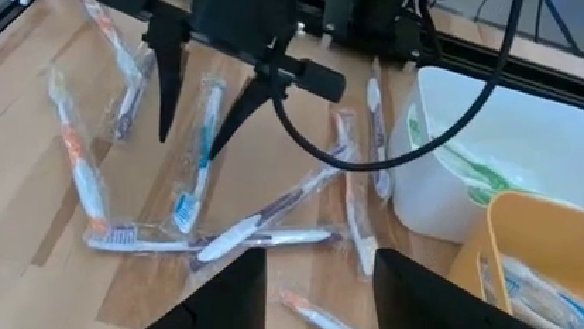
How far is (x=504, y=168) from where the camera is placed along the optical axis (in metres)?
0.450

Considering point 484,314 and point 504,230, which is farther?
point 504,230

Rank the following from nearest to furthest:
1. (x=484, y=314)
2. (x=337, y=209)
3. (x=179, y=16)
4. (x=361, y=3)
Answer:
(x=484, y=314) < (x=179, y=16) < (x=337, y=209) < (x=361, y=3)

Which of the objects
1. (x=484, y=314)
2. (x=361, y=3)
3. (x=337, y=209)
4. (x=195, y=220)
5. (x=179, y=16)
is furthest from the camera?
(x=361, y=3)

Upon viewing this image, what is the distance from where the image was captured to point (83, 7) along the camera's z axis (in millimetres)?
479

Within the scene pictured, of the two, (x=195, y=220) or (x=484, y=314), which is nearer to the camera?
(x=484, y=314)

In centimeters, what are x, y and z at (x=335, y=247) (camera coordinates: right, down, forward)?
(3.4, 6.6, 35.9)

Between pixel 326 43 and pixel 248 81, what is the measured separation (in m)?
0.251

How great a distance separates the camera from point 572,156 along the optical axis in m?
0.452

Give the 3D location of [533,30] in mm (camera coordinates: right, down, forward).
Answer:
(1604, -886, 3115)

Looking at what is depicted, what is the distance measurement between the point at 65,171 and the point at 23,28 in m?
0.185

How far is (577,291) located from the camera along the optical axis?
0.388 metres

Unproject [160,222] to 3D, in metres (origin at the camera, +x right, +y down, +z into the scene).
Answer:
(-0.097, 0.042, 0.330)

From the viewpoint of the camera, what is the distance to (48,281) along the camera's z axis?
0.917 ft

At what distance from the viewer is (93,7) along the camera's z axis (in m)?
0.475

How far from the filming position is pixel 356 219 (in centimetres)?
38.1

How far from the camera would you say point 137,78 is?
0.413 metres

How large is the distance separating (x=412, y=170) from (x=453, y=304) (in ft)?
1.031

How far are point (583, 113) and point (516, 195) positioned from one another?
0.178 meters

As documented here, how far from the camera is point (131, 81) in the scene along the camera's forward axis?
0.411 meters

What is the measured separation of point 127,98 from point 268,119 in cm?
12.9

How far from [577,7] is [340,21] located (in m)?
3.760

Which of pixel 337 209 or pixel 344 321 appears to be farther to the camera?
pixel 337 209
